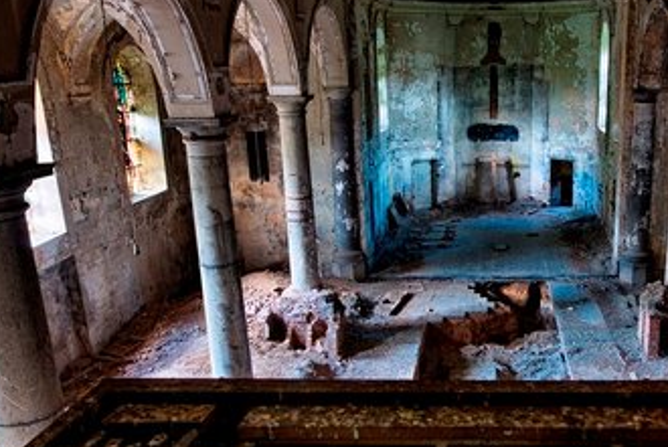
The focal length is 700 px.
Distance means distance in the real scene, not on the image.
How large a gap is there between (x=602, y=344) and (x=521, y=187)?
38.1 ft

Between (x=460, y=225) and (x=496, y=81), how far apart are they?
492 cm

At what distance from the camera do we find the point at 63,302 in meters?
12.7

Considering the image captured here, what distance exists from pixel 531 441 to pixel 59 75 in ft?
35.3

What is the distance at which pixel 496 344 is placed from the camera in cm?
1285

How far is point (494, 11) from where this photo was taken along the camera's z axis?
20692 millimetres

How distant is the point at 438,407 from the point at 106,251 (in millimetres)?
10628

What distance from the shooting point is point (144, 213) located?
588 inches

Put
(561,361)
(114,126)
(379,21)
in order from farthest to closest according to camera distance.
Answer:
(379,21) → (114,126) → (561,361)

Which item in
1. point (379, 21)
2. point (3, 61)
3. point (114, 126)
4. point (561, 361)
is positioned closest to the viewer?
point (3, 61)

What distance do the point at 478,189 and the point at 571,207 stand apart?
3169 mm

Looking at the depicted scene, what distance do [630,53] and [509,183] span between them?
906 centimetres

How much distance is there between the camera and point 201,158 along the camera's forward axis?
9306 millimetres

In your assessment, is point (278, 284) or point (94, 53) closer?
point (94, 53)

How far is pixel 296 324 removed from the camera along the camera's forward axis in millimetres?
12434

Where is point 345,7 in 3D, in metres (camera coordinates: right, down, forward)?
(0.37, -4.49, 14.96)

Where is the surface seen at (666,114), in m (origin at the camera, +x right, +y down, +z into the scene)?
(7.02, -2.34, 13.63)

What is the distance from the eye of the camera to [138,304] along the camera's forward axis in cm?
1493

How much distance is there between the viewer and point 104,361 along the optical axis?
1321 cm

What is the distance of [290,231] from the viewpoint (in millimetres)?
14143

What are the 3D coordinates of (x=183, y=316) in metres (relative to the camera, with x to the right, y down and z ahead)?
(-2.85, 1.90, 14.98)

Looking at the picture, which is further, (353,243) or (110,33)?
(353,243)

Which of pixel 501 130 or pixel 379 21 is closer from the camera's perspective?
pixel 379 21
